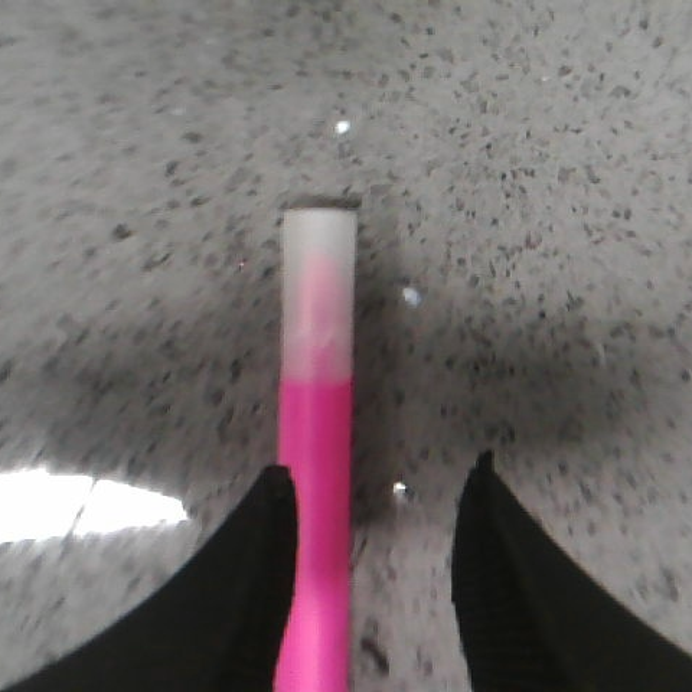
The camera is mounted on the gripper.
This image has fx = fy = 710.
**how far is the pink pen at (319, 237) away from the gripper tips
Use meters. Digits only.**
0.060

